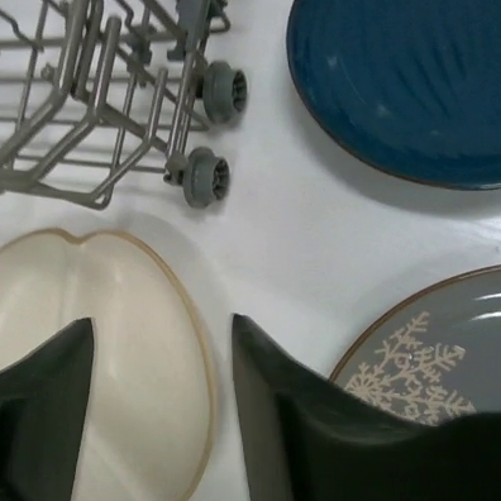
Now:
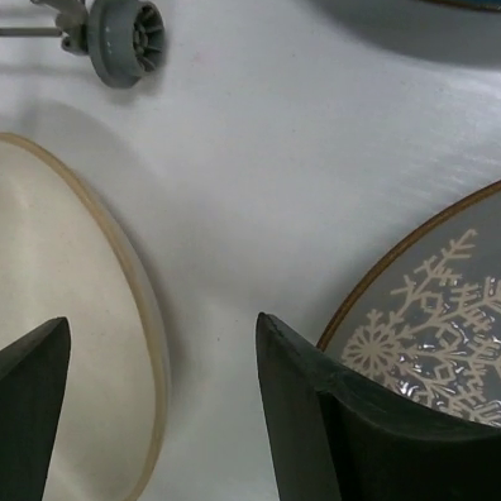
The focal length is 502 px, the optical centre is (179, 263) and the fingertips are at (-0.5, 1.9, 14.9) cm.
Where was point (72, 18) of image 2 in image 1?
[181, 165]
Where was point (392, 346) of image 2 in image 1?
[376, 390]
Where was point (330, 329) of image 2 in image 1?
[334, 375]
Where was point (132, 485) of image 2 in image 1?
[182, 492]
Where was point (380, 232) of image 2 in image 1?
[368, 313]
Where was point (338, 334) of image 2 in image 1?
[339, 379]
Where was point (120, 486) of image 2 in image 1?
[173, 493]
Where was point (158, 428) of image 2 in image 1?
[205, 454]
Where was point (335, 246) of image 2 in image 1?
[338, 321]
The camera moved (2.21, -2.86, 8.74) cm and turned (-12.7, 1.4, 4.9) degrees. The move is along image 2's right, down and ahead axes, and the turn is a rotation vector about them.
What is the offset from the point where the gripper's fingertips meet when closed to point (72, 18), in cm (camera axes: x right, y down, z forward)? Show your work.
Match in image 1: (181, 165)
Lens distortion: small
With the camera's turn undone = (181, 165) rotated by (12.7, -1.4, -4.9) degrees = (154, 43)
Disparity in x = 154 - 72 = 82 px
Pixels from centre = 154 - 179 = -25 px
Depth = (focal length * move right - pixels from centre * move ahead) / disparity = (502 * 2.21 - (-25) * 8.74) / 82 = (1109.42 - (-218.5)) / 82 = 1327.92 / 82 = 16.2 cm
Right of the camera = (x - centre x) * depth / focal length = (72 - 179) * 16.2 / 502 = -3.5 cm
Down from the camera = (y - centre y) * depth / focal length = (18 - 263) * 16.2 / 502 = -7.9 cm
Offset = (right, down, depth) - fingertips = (-3.5, -7.9, 16.2) - (-0.5, 1.9, 14.9) = (-3.0, -9.8, 1.3) cm
Would closing now pinch that exact spot? no
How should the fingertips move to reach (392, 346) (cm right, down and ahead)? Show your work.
Match in image 1: (376, 390)
Lens distortion: small
With the camera's turn undone = (376, 390) rotated by (12.7, -1.4, -4.9) degrees = (362, 260)
Disparity in y = 260 - 346 = -86 px
Pixels from centre = 260 - 263 = -3 px
Depth = (focal length * move down - pixels from centre * move ahead) / disparity = (502 * (-2.86) - (-3) * 8.74) / (-86) = (-1435.72 - (-26.22)) / (-86) = -1409.5 / (-86) = 16.4 cm
Right of the camera = (x - centre x) * depth / focal length = (392 - 179) * 16.4 / 502 = 7.0 cm
Down from the camera = (y - centre y) * depth / focal length = (346 - 263) * 16.4 / 502 = 2.7 cm
Offset = (right, down, depth) - fingertips = (7.0, 2.7, 16.4) - (-0.5, 1.9, 14.9) = (7.5, 0.8, 1.5) cm
Would closing now pinch that exact spot? no
